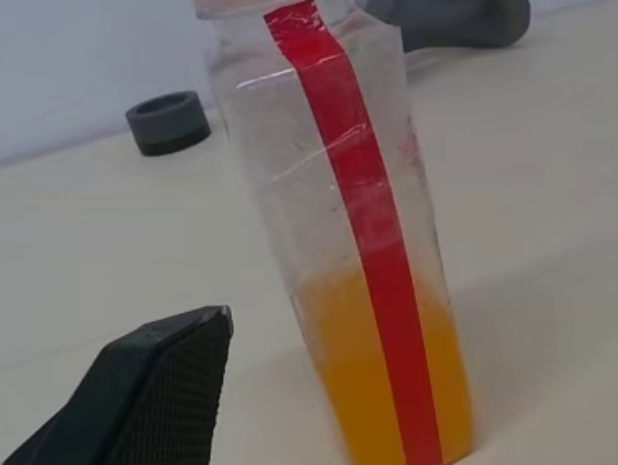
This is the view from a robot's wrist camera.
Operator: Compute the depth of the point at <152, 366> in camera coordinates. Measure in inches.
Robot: 3.0 in or so.
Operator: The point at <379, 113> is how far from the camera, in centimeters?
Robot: Roughly 14.6 cm from the viewpoint.
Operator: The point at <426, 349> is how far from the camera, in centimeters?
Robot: I'd estimate 17.2 cm.
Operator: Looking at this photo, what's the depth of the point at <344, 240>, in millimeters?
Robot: Approximately 156 mm.
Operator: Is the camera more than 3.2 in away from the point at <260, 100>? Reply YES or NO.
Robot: YES
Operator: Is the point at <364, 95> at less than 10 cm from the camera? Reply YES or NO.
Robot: NO
